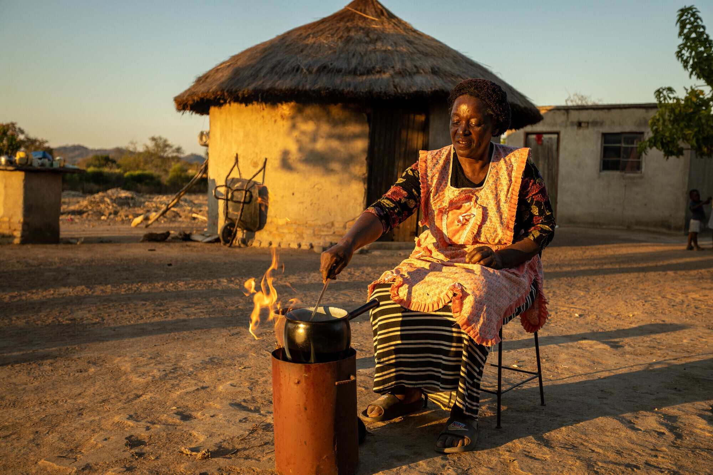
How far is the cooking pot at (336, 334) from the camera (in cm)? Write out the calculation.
Edges: (284, 316), (378, 305)
Actual span ≈ 33.4 cm
Apparent span = √((378 - 284)² + (316 - 305)²) = 95 px
Focal length ≈ 550 px
Distance = focal length × actual span / apparent span = 550 × 33.4 / 95 = 193.4 cm
